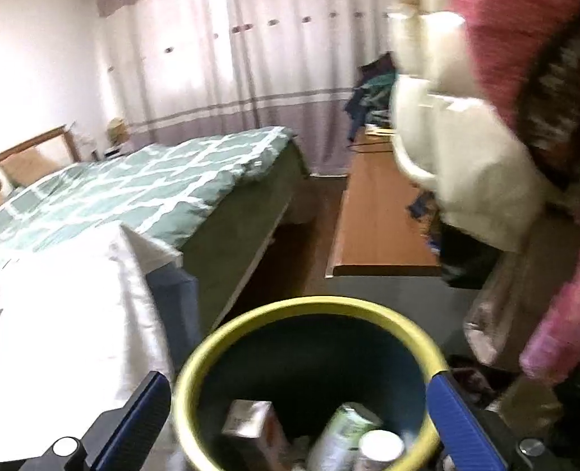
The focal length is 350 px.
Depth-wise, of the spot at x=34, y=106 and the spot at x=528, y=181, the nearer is the spot at x=528, y=181.
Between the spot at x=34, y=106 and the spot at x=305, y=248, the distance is 274 centimeters.
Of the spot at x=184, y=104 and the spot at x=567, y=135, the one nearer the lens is the spot at x=567, y=135.
